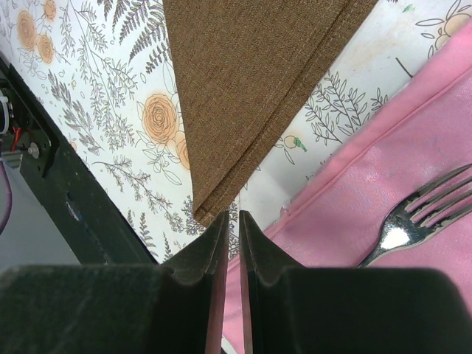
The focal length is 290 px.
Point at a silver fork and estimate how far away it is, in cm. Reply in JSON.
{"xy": [400, 234], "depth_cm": 15.2}
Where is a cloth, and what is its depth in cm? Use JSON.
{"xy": [249, 62], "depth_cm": 17.8}
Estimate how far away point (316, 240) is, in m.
0.172
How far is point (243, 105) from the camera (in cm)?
18.7
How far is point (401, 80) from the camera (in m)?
0.140
